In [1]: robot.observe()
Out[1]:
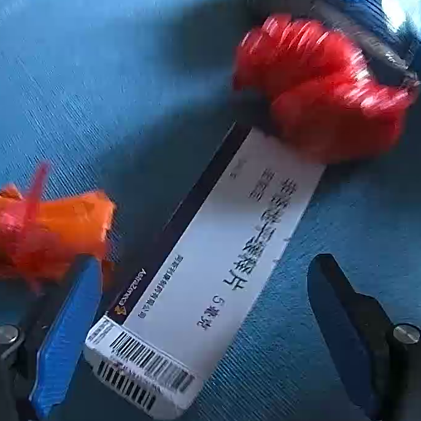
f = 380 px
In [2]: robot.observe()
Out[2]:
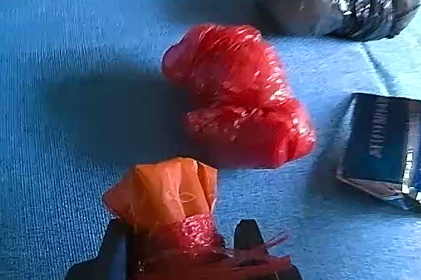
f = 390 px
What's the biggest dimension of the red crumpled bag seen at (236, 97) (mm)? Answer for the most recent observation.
about 70 mm
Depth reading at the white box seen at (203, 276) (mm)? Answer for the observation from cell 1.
about 150 mm
